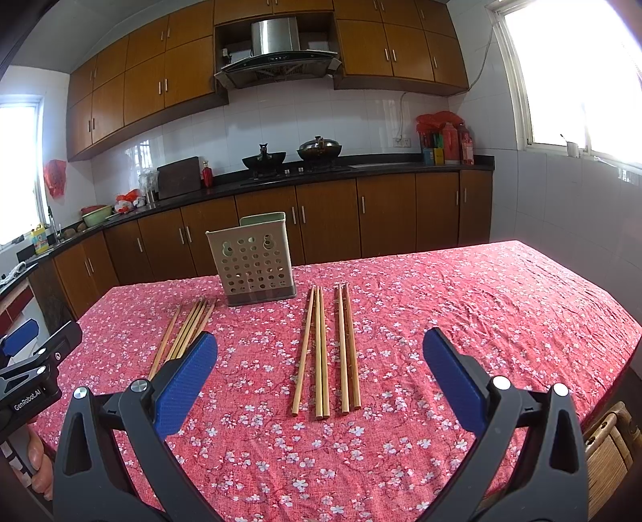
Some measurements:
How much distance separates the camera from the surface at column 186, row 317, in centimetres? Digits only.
40.2
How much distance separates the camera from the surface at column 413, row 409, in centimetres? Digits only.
20.5
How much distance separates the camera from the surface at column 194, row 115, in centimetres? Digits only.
163.6
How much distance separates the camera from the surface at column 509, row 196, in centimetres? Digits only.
142.1
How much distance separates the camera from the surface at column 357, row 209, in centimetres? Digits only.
154.0
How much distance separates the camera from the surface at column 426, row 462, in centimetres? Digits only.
14.7
